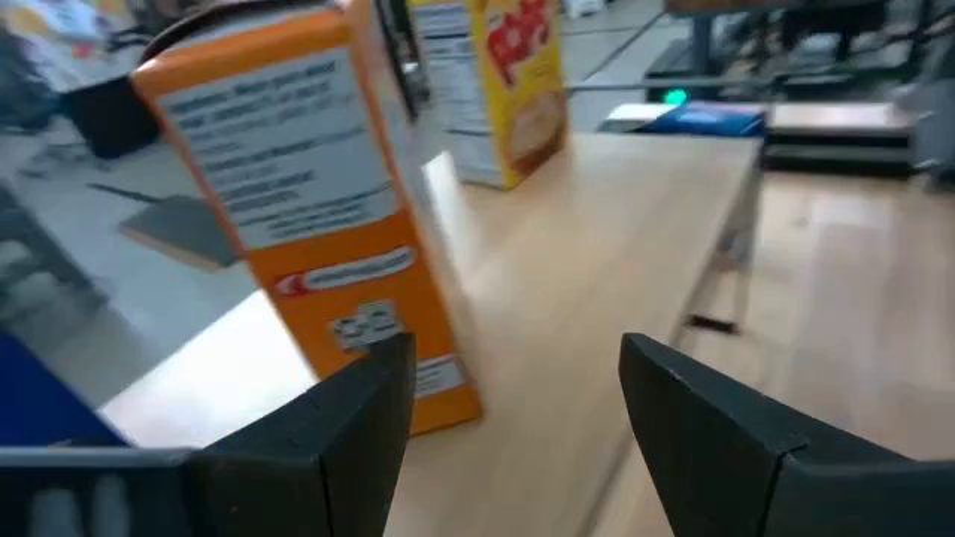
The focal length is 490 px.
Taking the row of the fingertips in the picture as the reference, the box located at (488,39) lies above it.
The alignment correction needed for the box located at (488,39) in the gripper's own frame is 7 millimeters to the left and 82 millimeters up.
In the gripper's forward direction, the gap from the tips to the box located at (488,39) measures 160 millimeters.
